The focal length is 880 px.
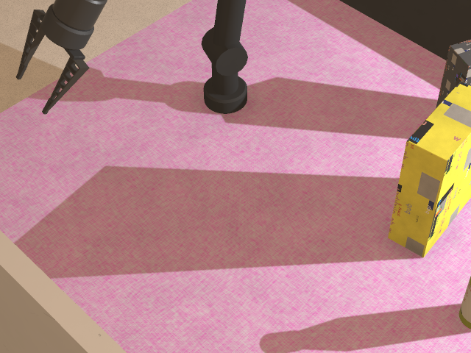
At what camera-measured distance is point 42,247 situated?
1430mm

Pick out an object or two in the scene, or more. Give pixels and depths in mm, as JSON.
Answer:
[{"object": "box", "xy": [434, 174], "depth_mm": 1271}]

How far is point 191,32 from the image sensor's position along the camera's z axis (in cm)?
179.5

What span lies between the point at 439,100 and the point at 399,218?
0.963ft

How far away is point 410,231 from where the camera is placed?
54.59 inches

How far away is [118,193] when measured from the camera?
150.7 cm

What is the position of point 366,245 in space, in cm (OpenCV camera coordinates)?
(21.3, 11.2, 142.6)

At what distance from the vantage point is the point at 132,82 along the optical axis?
169.5cm

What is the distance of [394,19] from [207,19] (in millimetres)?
467

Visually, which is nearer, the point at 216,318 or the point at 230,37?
the point at 216,318

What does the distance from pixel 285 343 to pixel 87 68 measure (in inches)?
20.65

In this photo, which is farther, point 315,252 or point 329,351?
point 315,252

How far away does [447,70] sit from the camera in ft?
4.966

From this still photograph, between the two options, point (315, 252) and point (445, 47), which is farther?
point (445, 47)

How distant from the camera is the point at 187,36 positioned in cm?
178.7

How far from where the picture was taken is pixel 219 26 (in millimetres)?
1511

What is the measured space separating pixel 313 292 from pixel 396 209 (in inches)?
7.21

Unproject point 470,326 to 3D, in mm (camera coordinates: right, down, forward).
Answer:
(352, 224, 1313)
